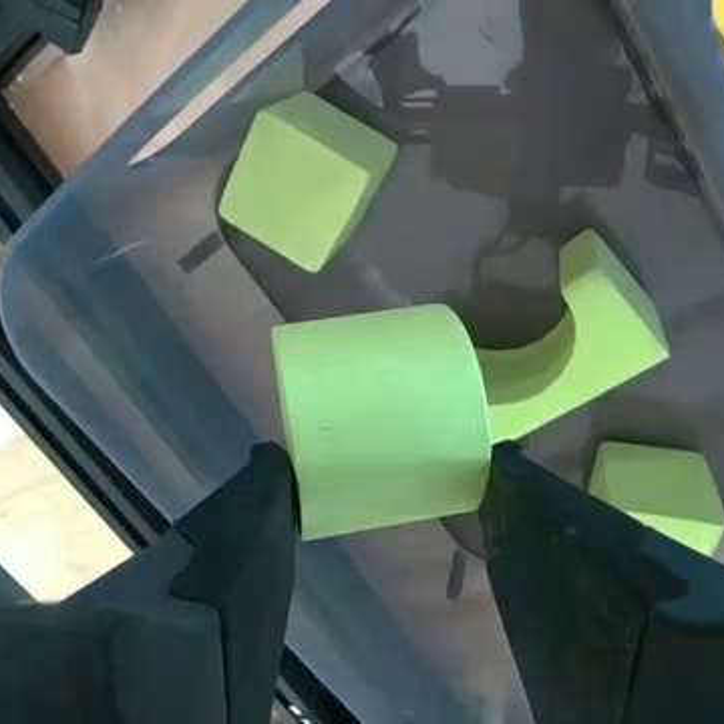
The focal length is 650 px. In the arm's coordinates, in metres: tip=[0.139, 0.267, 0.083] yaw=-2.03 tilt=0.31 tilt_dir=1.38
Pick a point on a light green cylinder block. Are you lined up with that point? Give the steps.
Light green cylinder block: pixel (377, 419)
Spot straight below the gripper: (383, 480)
Offset right in the image ~ 0.000 m
Offset up in the image ~ 0.016 m
Image right, in the arm's axes = (cos(yaw), sin(yaw)) = (cos(-2.03), sin(-2.03)) = (-0.443, -0.896)
Image up, in the arm's axes = (-sin(yaw), cos(yaw)) = (0.896, -0.443)
Move = offset right * image right + offset up * image up = 0.000 * (-0.443, -0.896) + 0.016 * (0.896, -0.443) = (0.014, -0.007) m
New position = tip + move = (0.139, 0.267) + (0.014, -0.007) = (0.153, 0.260) m
Distance to move = sqrt(0.014**2 + (-0.007)**2) = 0.016 m
Lined up (within 0.02 m)? 0.016 < 0.02, so yes
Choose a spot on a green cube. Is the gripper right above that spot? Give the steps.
Green cube: pixel (302, 182)
Spot straight below the gripper: (383, 480)
Offset right in the image ~ -0.032 m
Offset up in the image ~ 0.039 m
Image right, in the arm's axes = (cos(yaw), sin(yaw)) = (cos(-2.03), sin(-2.03)) = (-0.443, -0.896)
Image up, in the arm's axes = (-sin(yaw), cos(yaw)) = (0.896, -0.443)
Move = offset right * image right + offset up * image up = -0.032 * (-0.443, -0.896) + 0.039 * (0.896, -0.443) = (0.049, 0.011) m
New position = tip + move = (0.139, 0.267) + (0.049, 0.011) = (0.188, 0.278) m
Distance to move = sqrt(0.049**2 + 0.011**2) = 0.050 m
Lined up (within 0.02 m)? 0.050 >= 0.02, so no
